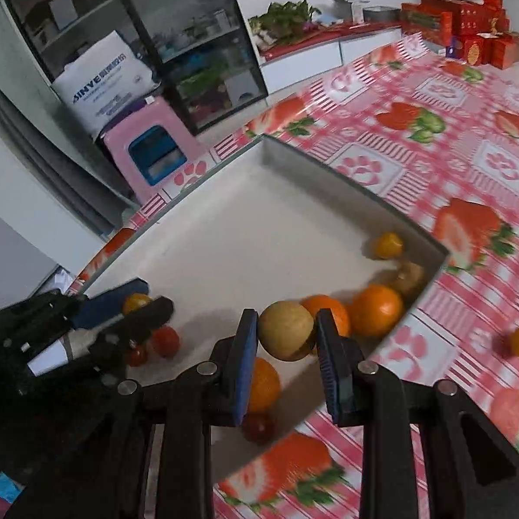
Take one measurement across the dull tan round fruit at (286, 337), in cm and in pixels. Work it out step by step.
Real size ≈ 2.7 cm
Edge pixels: (283, 300), (289, 361)
Apparent size = √((289 - 283)² + (361 - 300)²) = 61 px
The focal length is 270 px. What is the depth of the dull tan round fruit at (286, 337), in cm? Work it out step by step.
Distance = focal length × real size / apparent size = 270 × 2.7 / 61 = 12.0 cm
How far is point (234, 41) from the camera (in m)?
1.046
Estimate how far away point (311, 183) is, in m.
0.241
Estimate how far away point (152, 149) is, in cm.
92.0
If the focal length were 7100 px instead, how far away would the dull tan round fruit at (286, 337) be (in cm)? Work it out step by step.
Distance = focal length × real size / apparent size = 7100 × 2.7 / 61 = 314.3 cm
